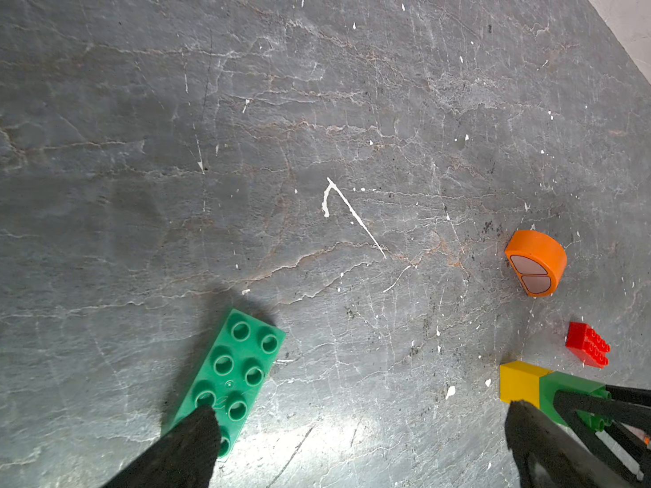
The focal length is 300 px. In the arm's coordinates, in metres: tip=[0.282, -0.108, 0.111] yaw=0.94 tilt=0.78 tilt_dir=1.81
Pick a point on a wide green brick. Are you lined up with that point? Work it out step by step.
Wide green brick: pixel (232, 378)
Where the gripper would land if lowered straight down: (275, 360)
Gap right in the image ≈ -0.027 m
Gap up in the image ≈ -0.001 m
Image right, in the arm's axes = (cos(yaw), sin(yaw)) = (cos(0.94), sin(0.94)) = (0.590, 0.808)
Image up, in the arm's axes = (-sin(yaw), cos(yaw)) = (-0.808, 0.590)
Move = gap right × image right + gap up × image up = -0.027 × (0.590, 0.808) + (-0.001) × (-0.808, 0.590) = (-0.015, -0.022) m
New position = tip + move = (0.282, -0.108) + (-0.015, -0.022) = (0.267, -0.130) m
Length of the move = √((-0.015)² + (-0.022)²) = 0.027 m
Lined up (within 0.02 m)? 0.027 ≥ 0.02, so no
